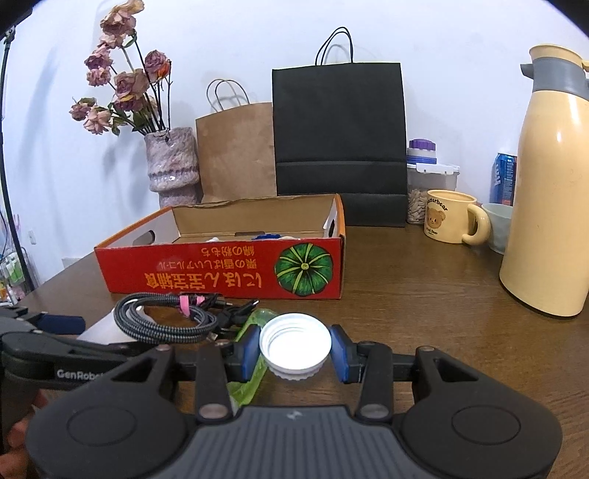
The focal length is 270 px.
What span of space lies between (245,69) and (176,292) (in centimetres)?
55.3

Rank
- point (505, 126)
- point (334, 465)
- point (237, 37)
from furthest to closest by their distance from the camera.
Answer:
1. point (237, 37)
2. point (505, 126)
3. point (334, 465)

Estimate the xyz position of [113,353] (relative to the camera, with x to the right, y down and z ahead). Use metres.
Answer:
(-0.110, 0.053, 0.132)

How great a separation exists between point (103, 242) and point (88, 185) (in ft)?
2.414

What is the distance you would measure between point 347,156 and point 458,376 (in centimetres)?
47.2

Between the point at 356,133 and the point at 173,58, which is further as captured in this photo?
the point at 173,58

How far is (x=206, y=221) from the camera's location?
50.7 cm

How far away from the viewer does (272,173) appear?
1.848 feet

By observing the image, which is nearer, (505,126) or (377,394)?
(377,394)

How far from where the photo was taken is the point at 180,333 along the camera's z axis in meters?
0.185

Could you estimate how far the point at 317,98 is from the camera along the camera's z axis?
443 millimetres

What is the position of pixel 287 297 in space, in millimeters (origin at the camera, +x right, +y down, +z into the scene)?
(-9, 34, 294)

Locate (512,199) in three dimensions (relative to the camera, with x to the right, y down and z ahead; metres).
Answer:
(0.491, -0.152, 0.464)

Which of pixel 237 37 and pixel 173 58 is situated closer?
pixel 237 37

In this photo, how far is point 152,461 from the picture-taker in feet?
0.118

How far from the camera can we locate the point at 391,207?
1.605ft

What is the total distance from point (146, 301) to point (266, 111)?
0.484 meters

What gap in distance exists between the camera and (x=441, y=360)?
78mm

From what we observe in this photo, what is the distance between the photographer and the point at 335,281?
10.94 inches

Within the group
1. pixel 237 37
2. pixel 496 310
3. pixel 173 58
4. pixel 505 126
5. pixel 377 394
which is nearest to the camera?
pixel 377 394

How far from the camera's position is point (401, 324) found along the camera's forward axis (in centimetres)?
24.2

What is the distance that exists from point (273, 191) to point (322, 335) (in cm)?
48.5

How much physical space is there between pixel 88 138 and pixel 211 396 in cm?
107.8
